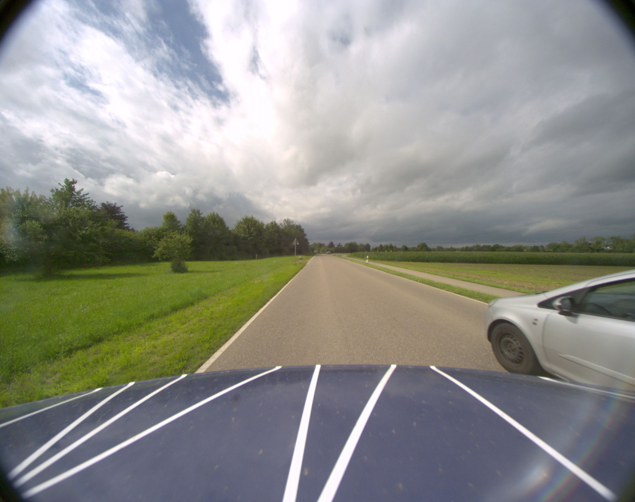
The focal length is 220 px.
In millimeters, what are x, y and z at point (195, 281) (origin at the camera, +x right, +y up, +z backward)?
(-7652, -1745, -13855)

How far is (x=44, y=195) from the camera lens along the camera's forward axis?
27.2m

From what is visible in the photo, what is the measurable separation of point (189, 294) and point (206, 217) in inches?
1615

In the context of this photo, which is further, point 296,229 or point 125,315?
point 296,229

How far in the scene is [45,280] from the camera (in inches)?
700

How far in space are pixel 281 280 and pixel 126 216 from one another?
157ft

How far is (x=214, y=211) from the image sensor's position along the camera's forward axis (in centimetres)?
4913

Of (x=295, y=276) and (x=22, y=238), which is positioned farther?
(x=22, y=238)

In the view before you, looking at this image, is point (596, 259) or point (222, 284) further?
point (596, 259)

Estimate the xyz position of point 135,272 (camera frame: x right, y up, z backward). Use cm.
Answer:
(-1938, -203, -2362)

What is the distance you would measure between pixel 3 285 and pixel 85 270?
1062 cm

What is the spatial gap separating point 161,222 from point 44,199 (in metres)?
15.3

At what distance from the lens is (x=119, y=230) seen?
36.6m

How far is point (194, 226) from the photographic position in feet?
144

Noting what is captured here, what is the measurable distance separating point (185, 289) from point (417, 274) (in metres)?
18.5

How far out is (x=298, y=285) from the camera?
35.9 ft

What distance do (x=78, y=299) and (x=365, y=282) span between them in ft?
44.2

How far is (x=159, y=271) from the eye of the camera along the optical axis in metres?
24.4

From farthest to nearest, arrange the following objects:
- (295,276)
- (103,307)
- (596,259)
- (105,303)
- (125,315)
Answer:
(596,259), (295,276), (105,303), (103,307), (125,315)

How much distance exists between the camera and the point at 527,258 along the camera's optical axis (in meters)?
53.0

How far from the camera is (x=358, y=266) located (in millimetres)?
23919

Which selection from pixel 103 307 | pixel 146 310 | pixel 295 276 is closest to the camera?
pixel 146 310

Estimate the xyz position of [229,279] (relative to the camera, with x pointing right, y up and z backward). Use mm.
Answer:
(-5542, -1614, -13861)
